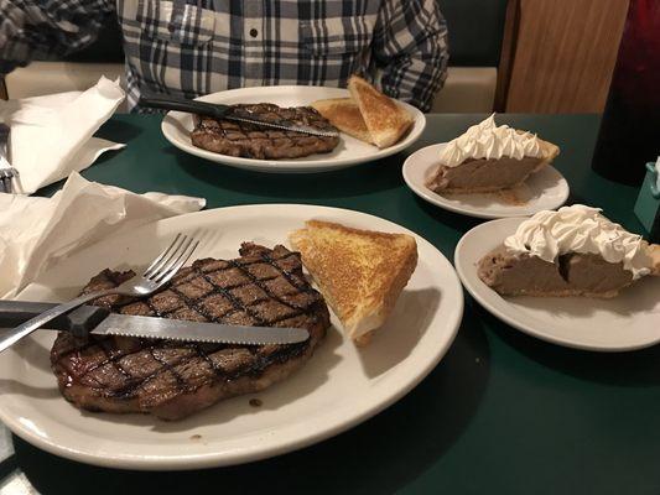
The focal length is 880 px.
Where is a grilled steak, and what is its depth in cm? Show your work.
Pixel: (195, 361)
Opposite edges: (61, 386), (316, 292)
Span in the image = √((316 − 61)² + (386 − 292)²) = 272 px
Physical span ≈ 19.4 cm
Depth = focal length × physical span / span in the image = 880 × 19.4 / 272 = 62.8 cm
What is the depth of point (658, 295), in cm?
71.1
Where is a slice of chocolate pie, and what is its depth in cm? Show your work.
Pixel: (489, 160)
Opposite edges: (426, 182), (556, 146)
Span in the image = √((556 − 426)² + (182 − 146)²) = 135 px
Physical span ≈ 12.9 cm
Depth = focal length × physical span / span in the image = 880 × 12.9 / 135 = 84.1 cm
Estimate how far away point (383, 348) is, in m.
0.658
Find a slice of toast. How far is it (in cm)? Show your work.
Pixel: (357, 271)
Opposite edges: (306, 223), (393, 307)
Span in the image = √((393 − 306)² + (307 − 223)²) = 121 px
Physical span ≈ 9.6 cm
Depth = focal length × physical span / span in the image = 880 × 9.6 / 121 = 69.8 cm
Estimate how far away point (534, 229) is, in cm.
71.6
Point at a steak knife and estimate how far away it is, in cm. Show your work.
Pixel: (227, 114)
Opposite edges: (140, 97), (338, 134)
Span in the image = √((338 − 140)² + (134 − 97)²) = 201 px
Physical span ≈ 21.3 cm
Depth = focal length × physical span / span in the image = 880 × 21.3 / 201 = 93.3 cm
